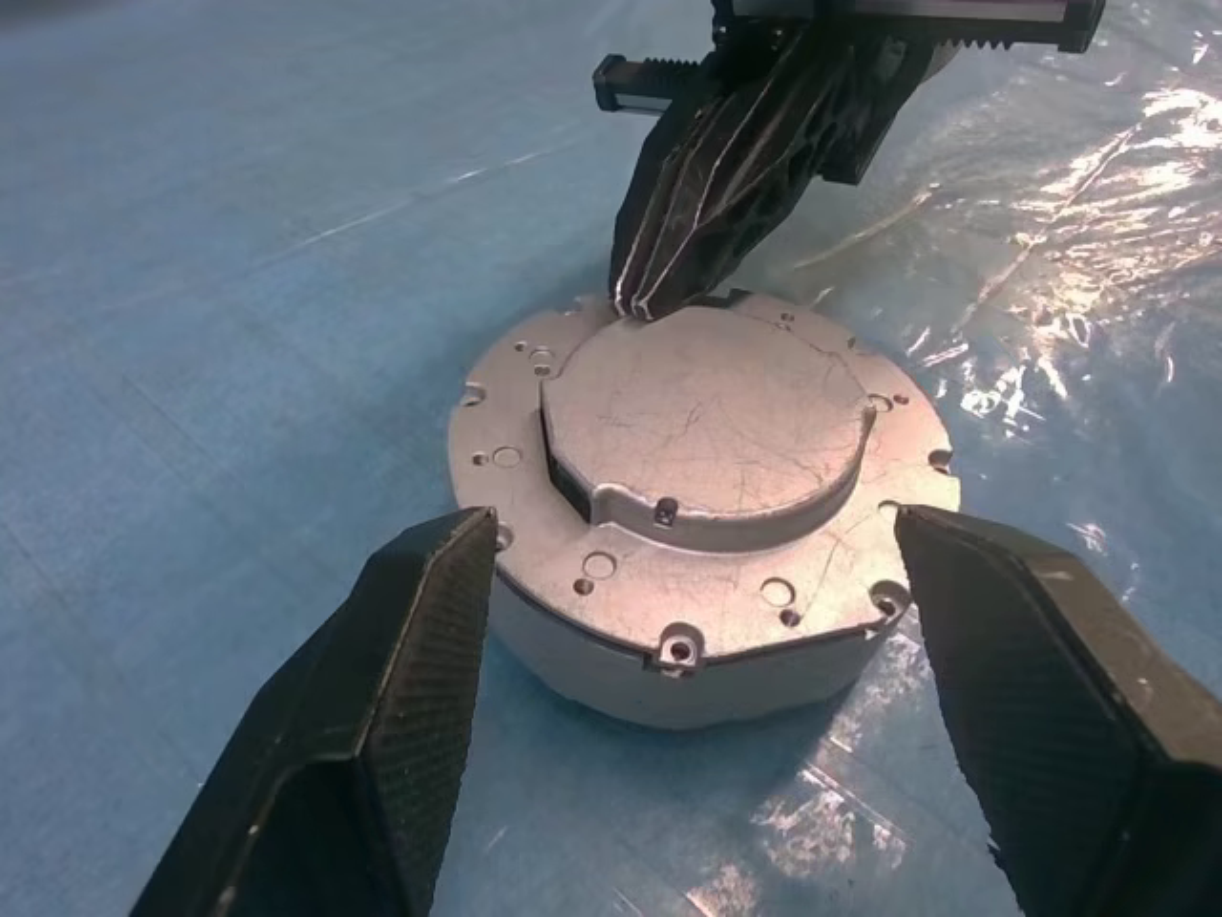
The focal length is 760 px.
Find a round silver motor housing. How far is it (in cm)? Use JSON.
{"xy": [694, 472], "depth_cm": 12.0}
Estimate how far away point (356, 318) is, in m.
0.227
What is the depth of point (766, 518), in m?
0.116
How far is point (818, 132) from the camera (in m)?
0.159
